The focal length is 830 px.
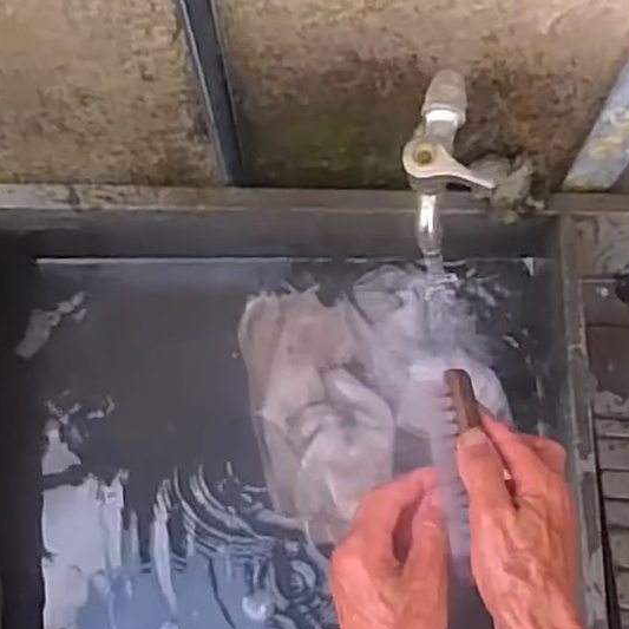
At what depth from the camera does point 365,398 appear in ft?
2.781

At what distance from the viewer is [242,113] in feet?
2.466

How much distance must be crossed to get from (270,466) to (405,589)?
1.376 ft

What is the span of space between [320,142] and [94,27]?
211mm

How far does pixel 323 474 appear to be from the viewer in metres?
0.829

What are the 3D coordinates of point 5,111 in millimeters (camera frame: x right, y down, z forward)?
(-246, -157, 763)

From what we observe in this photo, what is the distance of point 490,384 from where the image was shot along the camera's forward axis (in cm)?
84.9

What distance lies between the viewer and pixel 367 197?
0.846 m

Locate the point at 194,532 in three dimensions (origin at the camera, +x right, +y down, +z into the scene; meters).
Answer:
(-0.115, 0.216, 0.811)

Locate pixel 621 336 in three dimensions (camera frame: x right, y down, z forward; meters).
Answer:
(0.345, 0.026, 0.903)

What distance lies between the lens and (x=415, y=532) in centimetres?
45.7

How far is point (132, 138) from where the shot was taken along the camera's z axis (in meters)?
0.789

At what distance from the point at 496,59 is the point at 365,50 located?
0.098 meters

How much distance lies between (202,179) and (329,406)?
24.7 centimetres

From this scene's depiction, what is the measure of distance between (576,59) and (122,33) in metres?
0.328

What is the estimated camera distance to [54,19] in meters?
0.639

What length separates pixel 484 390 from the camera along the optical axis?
848mm
